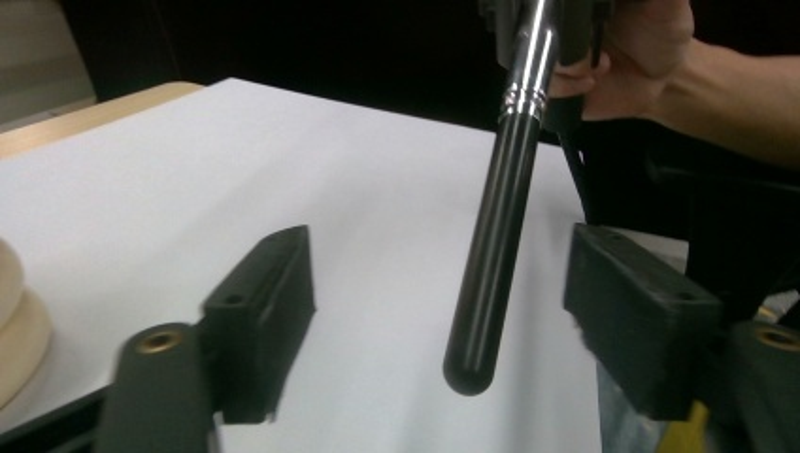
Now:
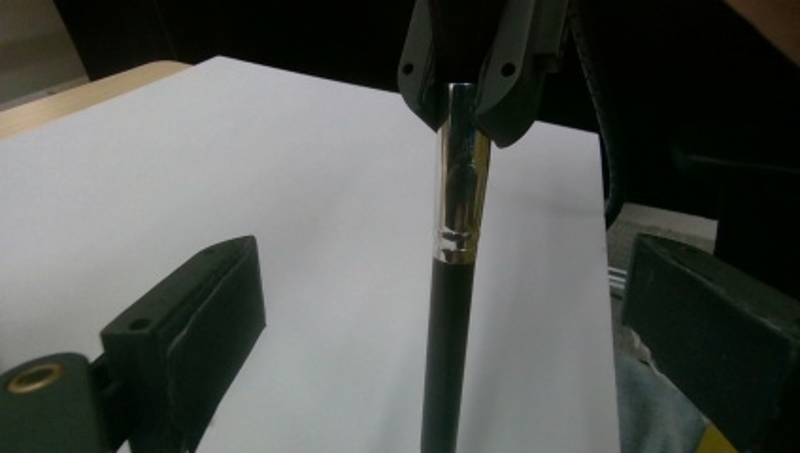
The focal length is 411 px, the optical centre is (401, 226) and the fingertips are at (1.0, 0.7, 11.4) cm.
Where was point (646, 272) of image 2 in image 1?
[597, 211]
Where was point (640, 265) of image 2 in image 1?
[591, 219]
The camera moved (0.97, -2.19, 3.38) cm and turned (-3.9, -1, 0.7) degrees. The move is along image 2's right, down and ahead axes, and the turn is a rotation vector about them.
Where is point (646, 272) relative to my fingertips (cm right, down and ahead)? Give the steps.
In image 1: (597, 211)
Lens distortion: small
Without the rotation = (597, 211) rotated by (3.9, 1, -0.7) degrees = (607, 180)
Parallax in y = 180 - 272 = -92 px
Pixels from centre = 180 - 226 = -46 px
Depth = (focal length · move down - pixels from centre · move ahead) / parallax = (411 · (-2.19) - (-46) · 3.38) / (-92) = (-900.09 - (-155.48)) / (-92) = -744.61 / (-92) = 8.1 cm
Right of the camera = (x - centre x) · depth / focal length = (646 - 401) · 8.1 / 411 = 4.8 cm
Down from the camera = (y - centre y) · depth / focal length = (272 - 226) · 8.1 / 411 = 0.9 cm
From the fingertips = (right, down, depth) - fingertips = (4.8, 0.9, 8.1) - (1.0, 0.7, 11.4) = (3.8, 0.2, -3.3) cm
Between the fingers? maybe
